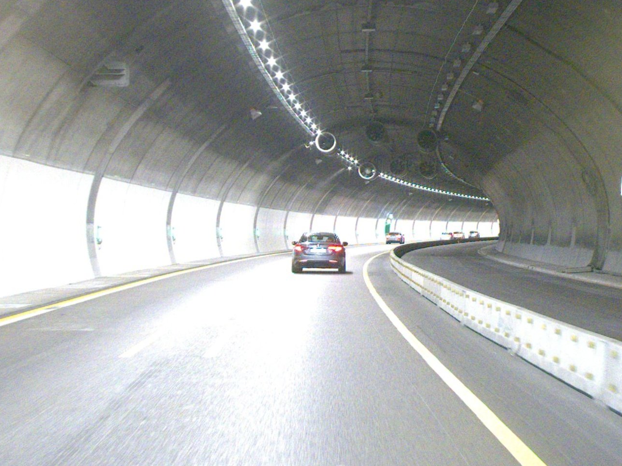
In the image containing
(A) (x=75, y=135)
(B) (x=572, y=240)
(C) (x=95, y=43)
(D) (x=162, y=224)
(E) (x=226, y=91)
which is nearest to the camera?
(C) (x=95, y=43)

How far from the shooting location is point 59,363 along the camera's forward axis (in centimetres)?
1847

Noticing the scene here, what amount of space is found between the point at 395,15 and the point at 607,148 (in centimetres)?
988

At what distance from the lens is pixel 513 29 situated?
1924 inches

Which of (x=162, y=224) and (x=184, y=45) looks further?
(x=162, y=224)

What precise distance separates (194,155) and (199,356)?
4584 cm

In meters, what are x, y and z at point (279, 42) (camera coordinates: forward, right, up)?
(51.85, -0.98, 5.90)

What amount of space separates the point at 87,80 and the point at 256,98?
1117 inches

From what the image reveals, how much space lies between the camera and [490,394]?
15132 mm

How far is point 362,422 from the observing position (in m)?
13.0

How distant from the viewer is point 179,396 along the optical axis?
14867 millimetres

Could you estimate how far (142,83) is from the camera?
130 feet

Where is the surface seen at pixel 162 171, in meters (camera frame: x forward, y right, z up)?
(59.22, -5.29, 2.19)

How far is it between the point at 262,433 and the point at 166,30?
2867 cm

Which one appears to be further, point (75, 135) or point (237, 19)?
point (237, 19)

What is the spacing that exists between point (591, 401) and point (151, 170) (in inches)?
1697

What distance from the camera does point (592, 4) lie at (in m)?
40.2

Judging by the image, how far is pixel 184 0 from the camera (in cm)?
3795

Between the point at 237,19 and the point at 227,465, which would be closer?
the point at 227,465

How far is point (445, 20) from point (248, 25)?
7.75 meters

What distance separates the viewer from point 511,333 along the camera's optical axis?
21.5 meters

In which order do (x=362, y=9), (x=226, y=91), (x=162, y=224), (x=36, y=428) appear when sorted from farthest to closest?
(x=162, y=224)
(x=226, y=91)
(x=362, y=9)
(x=36, y=428)

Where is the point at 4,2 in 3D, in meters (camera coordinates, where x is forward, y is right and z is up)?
(26.83, -4.94, 3.69)
